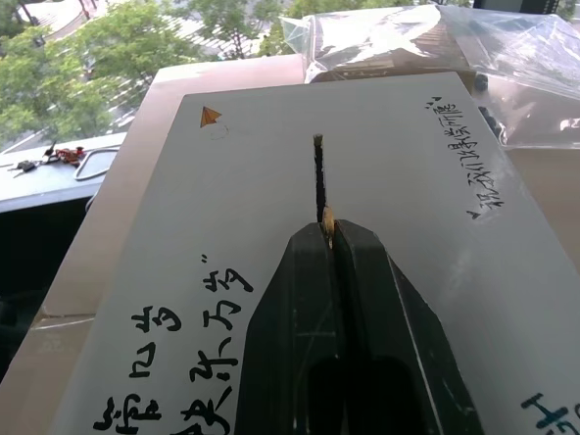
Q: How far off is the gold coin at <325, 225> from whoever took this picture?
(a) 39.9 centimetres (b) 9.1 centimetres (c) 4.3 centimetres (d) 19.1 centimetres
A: b
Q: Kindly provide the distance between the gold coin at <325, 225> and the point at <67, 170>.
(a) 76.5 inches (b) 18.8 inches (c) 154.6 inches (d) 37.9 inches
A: d
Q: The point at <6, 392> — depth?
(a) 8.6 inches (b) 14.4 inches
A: a
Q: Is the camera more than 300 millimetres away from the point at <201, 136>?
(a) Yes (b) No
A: b
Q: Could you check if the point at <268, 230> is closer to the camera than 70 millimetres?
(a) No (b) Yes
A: a
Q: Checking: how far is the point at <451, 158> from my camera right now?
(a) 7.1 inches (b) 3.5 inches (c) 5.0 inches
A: c
